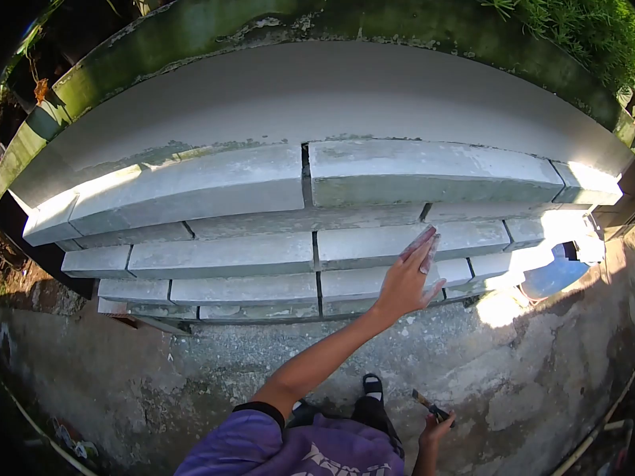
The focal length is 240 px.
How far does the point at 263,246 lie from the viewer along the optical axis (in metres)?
0.610

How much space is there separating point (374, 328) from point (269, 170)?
322 mm

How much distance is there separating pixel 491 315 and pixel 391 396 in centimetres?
94.5

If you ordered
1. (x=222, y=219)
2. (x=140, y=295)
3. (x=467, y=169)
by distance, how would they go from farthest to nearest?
(x=140, y=295)
(x=222, y=219)
(x=467, y=169)

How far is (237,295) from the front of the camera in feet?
2.721

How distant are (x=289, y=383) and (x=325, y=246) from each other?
335 mm

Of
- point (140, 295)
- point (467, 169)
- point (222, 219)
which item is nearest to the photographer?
point (467, 169)

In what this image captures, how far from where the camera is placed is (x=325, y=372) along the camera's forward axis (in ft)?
1.280

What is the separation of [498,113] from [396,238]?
42.7 cm

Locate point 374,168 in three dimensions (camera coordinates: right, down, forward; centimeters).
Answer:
(8.5, -10.5, 35.1)

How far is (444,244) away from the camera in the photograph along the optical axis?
1.903 ft

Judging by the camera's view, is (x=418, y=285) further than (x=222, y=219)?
No

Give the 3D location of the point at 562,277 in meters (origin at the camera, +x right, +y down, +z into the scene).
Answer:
(1.603, 0.265, 0.973)

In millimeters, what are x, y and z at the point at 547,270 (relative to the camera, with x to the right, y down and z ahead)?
(1534, 218, 1077)

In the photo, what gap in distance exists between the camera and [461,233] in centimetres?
60.2

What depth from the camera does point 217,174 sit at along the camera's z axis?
36.5cm

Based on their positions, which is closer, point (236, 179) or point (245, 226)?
point (236, 179)

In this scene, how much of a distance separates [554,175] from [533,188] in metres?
0.110

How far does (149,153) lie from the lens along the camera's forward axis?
365 mm

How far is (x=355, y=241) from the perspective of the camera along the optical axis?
60.5 centimetres

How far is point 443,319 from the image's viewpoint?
1.446 meters

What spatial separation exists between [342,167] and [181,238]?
50.8cm

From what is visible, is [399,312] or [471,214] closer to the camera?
[399,312]
